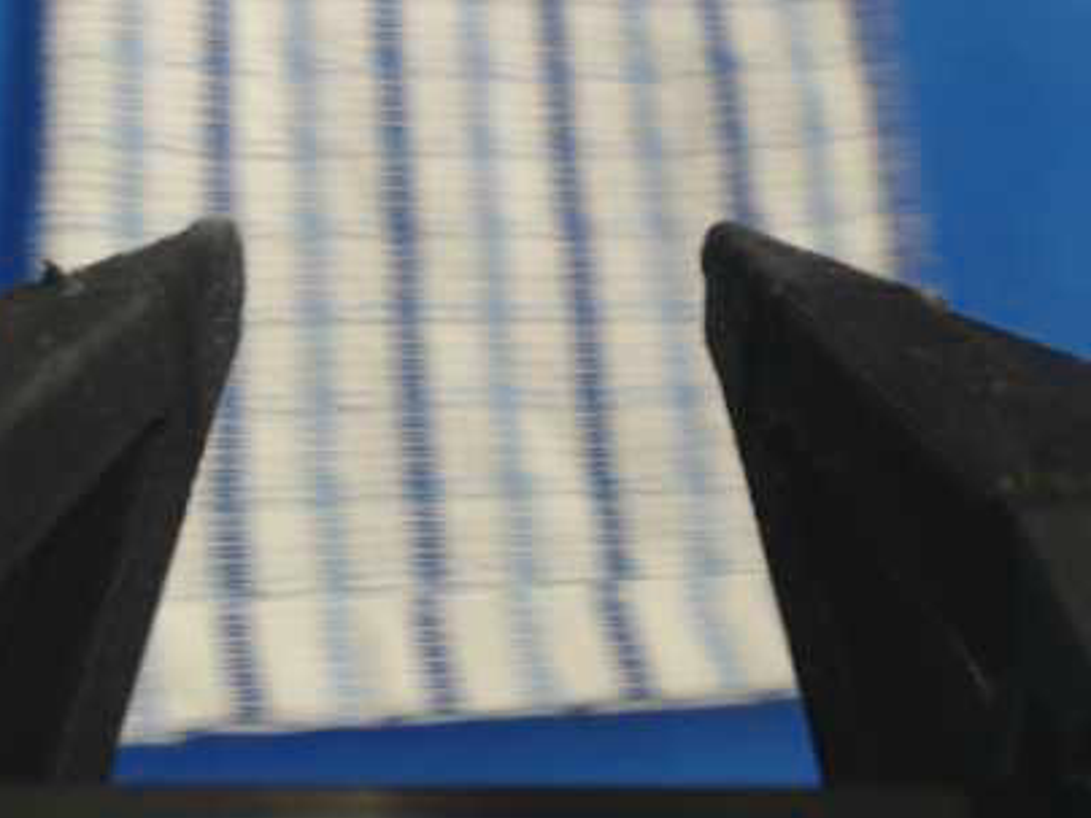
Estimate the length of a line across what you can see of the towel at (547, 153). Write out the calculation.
Real span ~ 13.7 cm
Edges: (44, 153), (897, 153)
Span in the image = 897 - 44 = 853 px
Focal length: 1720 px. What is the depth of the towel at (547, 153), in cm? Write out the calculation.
Depth = focal length * real span / span in the image = 1720 * 13.7 / 853 = 27.6 cm
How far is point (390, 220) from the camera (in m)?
0.264
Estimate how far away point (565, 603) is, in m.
0.249
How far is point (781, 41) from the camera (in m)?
0.283
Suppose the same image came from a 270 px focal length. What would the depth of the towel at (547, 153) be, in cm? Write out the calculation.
Depth = focal length * real span / span in the image = 270 * 13.7 / 853 = 4.3 cm
